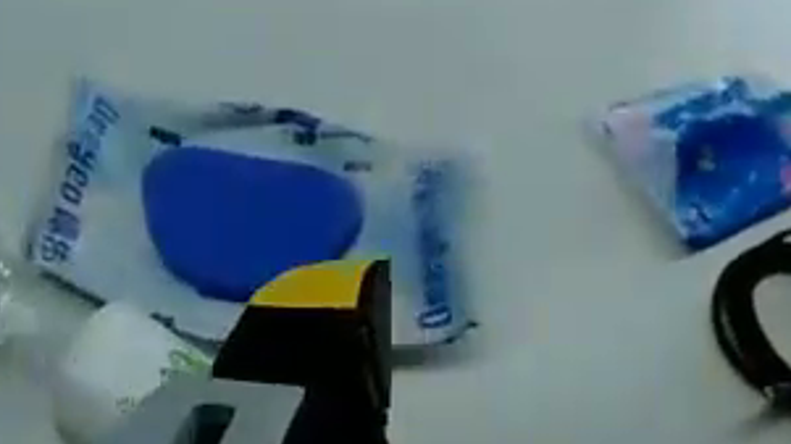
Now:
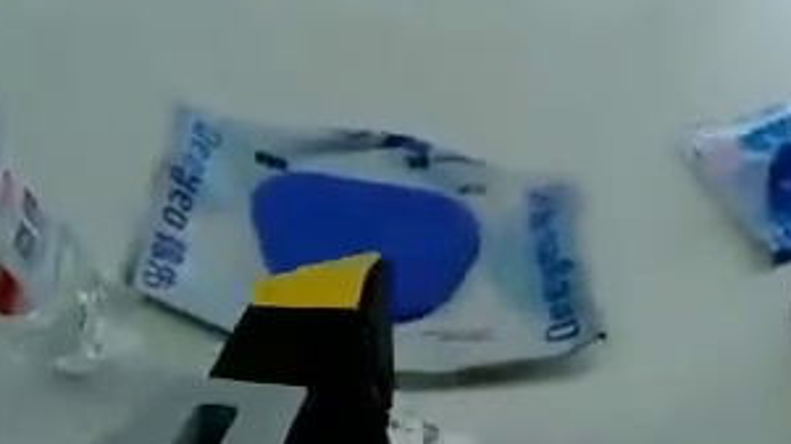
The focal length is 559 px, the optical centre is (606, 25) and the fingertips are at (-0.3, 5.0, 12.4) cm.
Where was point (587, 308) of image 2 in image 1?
[462, 293]
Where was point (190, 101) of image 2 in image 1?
[92, 76]
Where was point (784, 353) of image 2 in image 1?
[694, 346]
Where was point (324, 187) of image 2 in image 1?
[213, 163]
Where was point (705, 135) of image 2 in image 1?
[621, 111]
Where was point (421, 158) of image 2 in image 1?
[309, 134]
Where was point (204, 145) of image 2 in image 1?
[100, 121]
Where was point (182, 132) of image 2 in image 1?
[82, 108]
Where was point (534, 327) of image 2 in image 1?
[409, 312]
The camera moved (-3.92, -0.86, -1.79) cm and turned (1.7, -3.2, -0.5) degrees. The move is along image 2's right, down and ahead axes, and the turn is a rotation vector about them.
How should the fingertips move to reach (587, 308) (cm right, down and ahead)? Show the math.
Match in image 1: (462, 293)
Lens distortion: too large to triangulate
Estimated depth ~ 21.8 cm
Right of the camera ~ -0.8 cm
Down from the camera ~ 12.1 cm
From the fingertips = (right, down, depth) - fingertips = (-0.8, 12.1, 21.8) - (-0.3, 5.0, 12.4) = (-0.5, 7.1, 9.4) cm
Between the fingers? no
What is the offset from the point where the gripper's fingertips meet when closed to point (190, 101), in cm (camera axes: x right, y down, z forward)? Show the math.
Match in image 1: (92, 76)
Lens distortion: too large to triangulate
Estimated depth ~ 25.2 cm
Right of the camera ~ -23.8 cm
Down from the camera ~ 4.3 cm
From the fingertips = (right, down, depth) - fingertips = (-23.8, 4.3, 25.2) - (-0.3, 5.0, 12.4) = (-23.5, -0.7, 12.8) cm
Between the fingers? no
